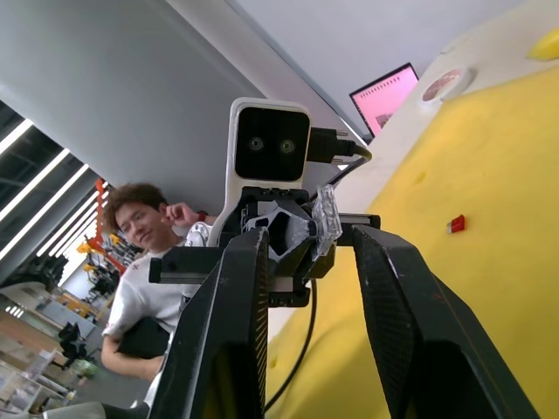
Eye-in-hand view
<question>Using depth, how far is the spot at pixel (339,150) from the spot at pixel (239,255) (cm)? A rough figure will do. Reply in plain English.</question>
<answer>16 cm or so.</answer>
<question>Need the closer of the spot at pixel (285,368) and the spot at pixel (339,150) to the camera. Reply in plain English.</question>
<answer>Looks like the spot at pixel (339,150).</answer>
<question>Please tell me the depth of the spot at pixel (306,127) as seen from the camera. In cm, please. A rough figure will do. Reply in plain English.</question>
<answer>I'd say 20 cm.</answer>
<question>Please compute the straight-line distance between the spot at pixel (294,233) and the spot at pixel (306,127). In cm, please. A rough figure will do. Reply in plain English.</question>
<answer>Straight line: 10 cm.</answer>
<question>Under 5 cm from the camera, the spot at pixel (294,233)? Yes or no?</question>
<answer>no</answer>
